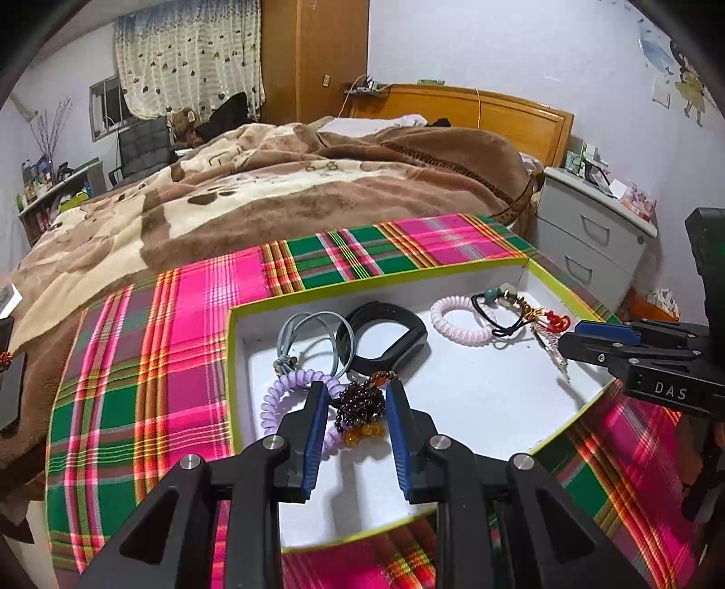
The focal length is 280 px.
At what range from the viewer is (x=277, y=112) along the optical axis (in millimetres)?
1632

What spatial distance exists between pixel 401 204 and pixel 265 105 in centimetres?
214.3

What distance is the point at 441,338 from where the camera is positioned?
0.662 ft

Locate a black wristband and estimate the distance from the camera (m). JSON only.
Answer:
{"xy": [390, 331], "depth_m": 0.207}

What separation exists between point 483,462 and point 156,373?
216 millimetres

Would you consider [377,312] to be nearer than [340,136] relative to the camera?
Yes

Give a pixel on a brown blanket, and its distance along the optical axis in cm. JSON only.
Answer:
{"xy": [272, 181], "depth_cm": 64.4}

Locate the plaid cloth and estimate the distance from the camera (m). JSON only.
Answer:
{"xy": [181, 317], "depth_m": 0.211}

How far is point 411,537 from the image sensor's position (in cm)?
10.5

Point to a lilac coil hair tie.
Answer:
(290, 399)

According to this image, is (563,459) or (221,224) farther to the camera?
(221,224)

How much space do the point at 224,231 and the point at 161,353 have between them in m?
0.35

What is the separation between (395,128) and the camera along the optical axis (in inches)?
35.78

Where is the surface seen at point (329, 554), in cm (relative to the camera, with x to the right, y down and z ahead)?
(-1.4, 11.5, 9.7)

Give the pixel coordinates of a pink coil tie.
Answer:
(458, 322)

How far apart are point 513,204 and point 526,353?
630 millimetres

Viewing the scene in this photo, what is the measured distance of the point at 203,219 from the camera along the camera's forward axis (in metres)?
0.49

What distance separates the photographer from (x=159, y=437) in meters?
0.13

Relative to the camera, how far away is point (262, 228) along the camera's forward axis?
466 mm

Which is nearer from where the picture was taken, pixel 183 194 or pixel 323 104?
pixel 183 194

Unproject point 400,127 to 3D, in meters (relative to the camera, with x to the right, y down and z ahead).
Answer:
(0.161, -0.746, 0.903)

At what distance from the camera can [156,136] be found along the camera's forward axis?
1370 mm
